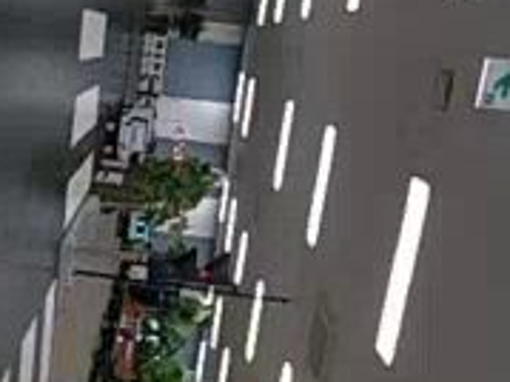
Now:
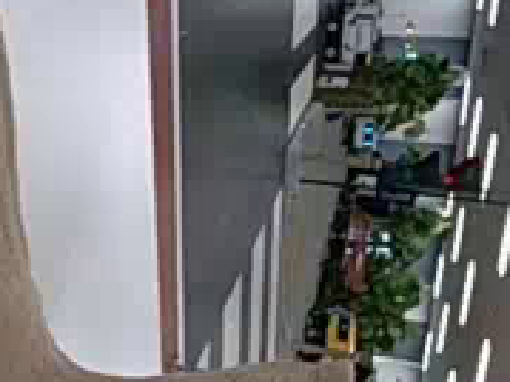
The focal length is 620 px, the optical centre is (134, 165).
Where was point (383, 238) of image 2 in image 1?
[152, 326]
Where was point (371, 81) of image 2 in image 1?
[144, 179]
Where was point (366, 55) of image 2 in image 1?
[139, 155]
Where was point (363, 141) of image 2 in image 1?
[136, 233]
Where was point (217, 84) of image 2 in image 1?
out of view
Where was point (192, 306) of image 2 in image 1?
out of view
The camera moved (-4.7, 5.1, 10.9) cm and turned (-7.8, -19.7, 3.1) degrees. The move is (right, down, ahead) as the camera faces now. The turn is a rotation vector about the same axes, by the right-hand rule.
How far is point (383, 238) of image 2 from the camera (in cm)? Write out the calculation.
Match in image 1: (152, 326)
Lens distortion: small
Without the rotation = (152, 326) rotated by (7.8, 19.7, -3.1) degrees = (380, 239)
Shift in x = 380 − 383 = -3 px, too small to triangulate
Depth by eye ≈ 1195.3 cm
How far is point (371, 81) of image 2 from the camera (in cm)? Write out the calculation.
Match in image 1: (144, 179)
Lens distortion: small
Without the rotation = (144, 179) rotated by (7.8, 19.7, -3.1) degrees = (367, 85)
Shift in x = 367 − 371 = -4 px, too small to triangulate
Depth by eye ≈ 867.1 cm
